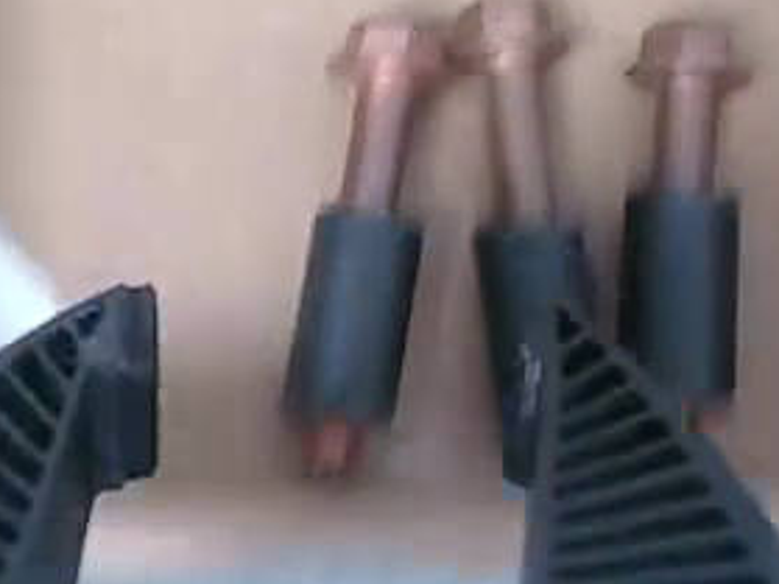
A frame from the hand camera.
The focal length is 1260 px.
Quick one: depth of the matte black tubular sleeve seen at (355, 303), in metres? Approximately 0.200 m
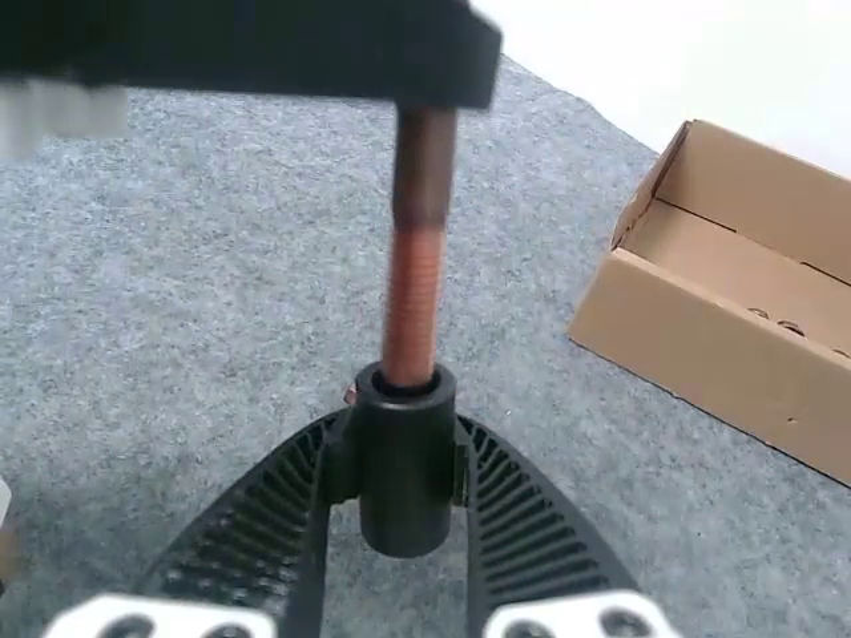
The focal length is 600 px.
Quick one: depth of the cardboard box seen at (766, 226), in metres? Approximately 0.429 m
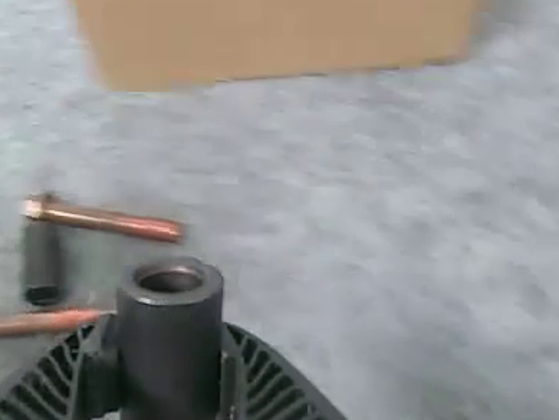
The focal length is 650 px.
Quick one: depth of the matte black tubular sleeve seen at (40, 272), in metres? Approximately 0.278 m
